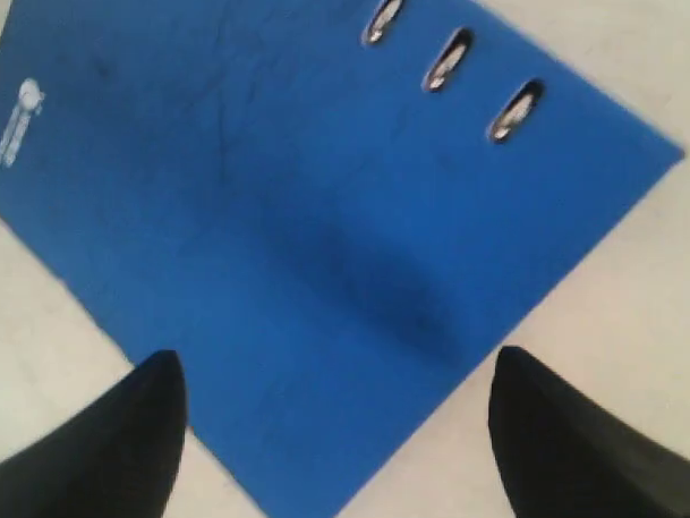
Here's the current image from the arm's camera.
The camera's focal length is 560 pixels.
I need to know if the spot at pixel column 53, row 458 is closer than 5.8 cm to the camera. -> No
I need to know if the spot at pixel column 491, row 410 is closer than 20 cm to the camera. -> Yes
I need to know if the spot at pixel column 599, row 489 is closer than 20 cm to the camera. -> Yes
